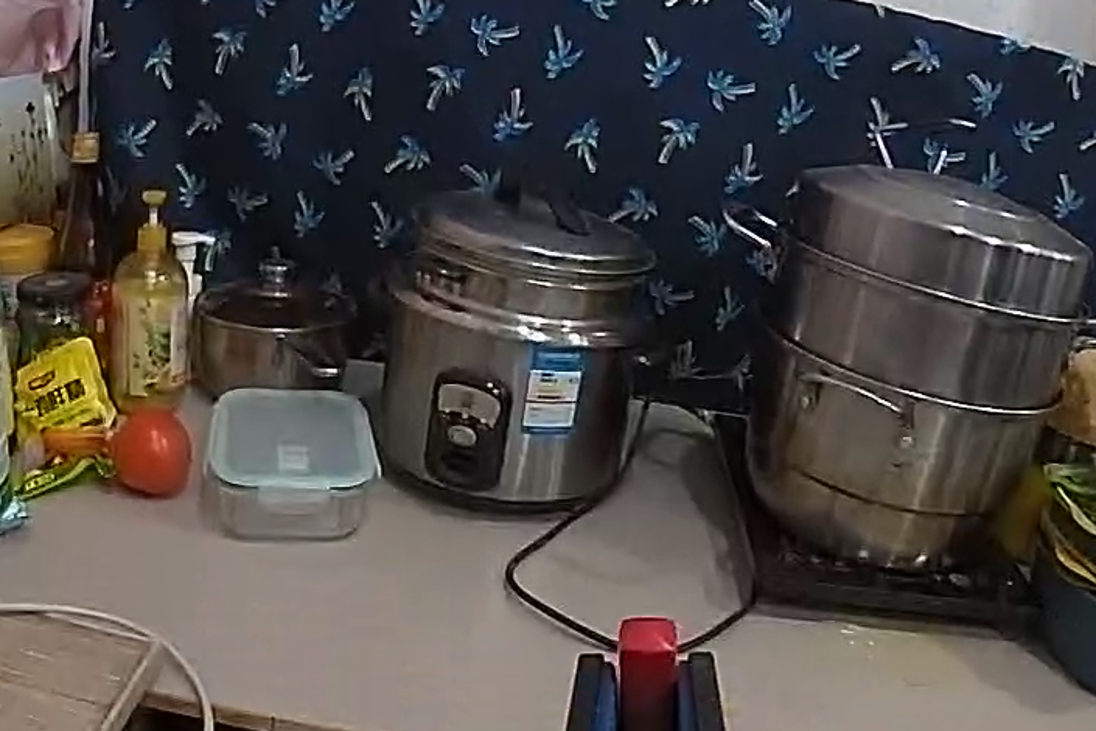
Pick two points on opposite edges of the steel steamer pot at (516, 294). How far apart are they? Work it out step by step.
Real span ≈ 23.1 cm
Edges: (391, 321), (635, 378)
Span in the image = sqrt((635 - 391)^2 + (378 - 321)^2) = 251 px
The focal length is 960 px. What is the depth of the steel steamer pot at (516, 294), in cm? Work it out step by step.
Depth = focal length * real span / span in the image = 960 * 23.1 / 251 = 88.4 cm
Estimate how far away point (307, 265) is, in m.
1.093
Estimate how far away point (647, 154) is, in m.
1.039
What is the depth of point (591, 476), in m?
0.912
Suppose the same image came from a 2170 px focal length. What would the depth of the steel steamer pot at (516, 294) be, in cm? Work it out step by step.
Depth = focal length * real span / span in the image = 2170 * 23.1 / 251 = 199.7 cm
